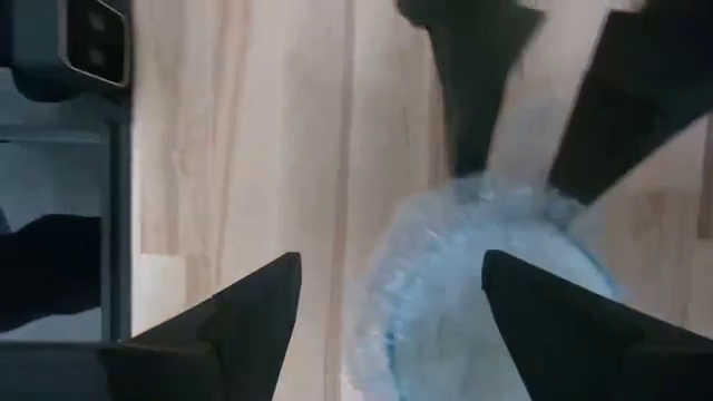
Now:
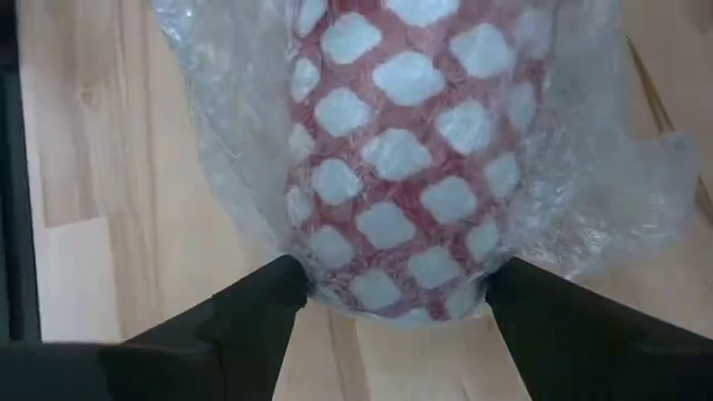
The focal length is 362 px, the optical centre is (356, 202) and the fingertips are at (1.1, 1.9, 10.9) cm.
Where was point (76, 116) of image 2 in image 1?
[170, 173]
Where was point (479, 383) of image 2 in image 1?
out of view
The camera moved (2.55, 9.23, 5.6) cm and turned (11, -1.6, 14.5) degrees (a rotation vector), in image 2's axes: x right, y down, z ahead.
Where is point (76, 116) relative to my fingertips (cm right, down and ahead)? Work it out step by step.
In image 1: (170, 173)
Lens distortion: small
With the camera's turn undone = (170, 173) rotated by (-11, 1.6, -14.5) degrees = (187, 288)
Shift in y = 288 - 116 = 172 px
Pixels from centre = 288 - 202 = 86 px
Depth = (focal length × move down - pixels from centre × move ahead) / shift = (362 × 9.23 - 86 × 5.6) / 172 = (3341.26 - 481.6) / 172 = 2859.66 / 172 = 16.6 cm
Right of the camera ≈ -13.0 cm
Down from the camera ≈ -4.0 cm
Offset = (right, down, depth) - fingertips = (-13.0, -4.0, 16.6) - (1.1, 1.9, 10.9) = (-14.1, -5.9, 5.7) cm
Between the fingers? no
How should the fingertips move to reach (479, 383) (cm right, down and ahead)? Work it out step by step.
In image 1: out of view, so can't triangulate
Estimated depth ≈ 13.8 cm
Right of the camera = (x - centre x) × depth / focal length = (479 - 356) × 13.8 / 362 = 4.7 cm
Down from the camera = (y - centre y) × depth / focal length = (383 - 202) × 13.8 / 362 = 6.9 cm
Offset = (right, down, depth) - fingertips = (4.7, 6.9, 13.8) - (1.1, 1.9, 10.9) = (3.6, 5.0, 2.9) cm
Between the fingers? no
